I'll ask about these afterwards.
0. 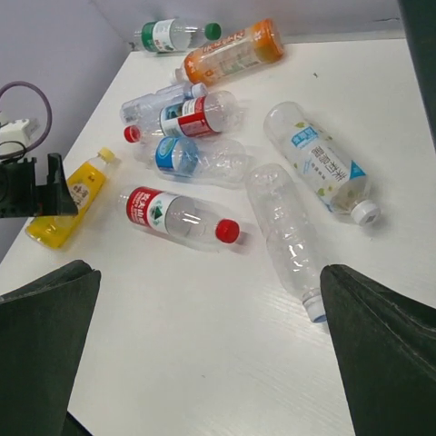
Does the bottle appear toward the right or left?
Right.

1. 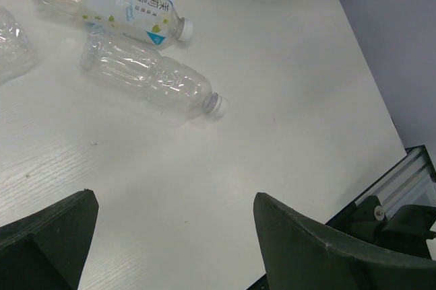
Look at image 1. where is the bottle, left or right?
Left.

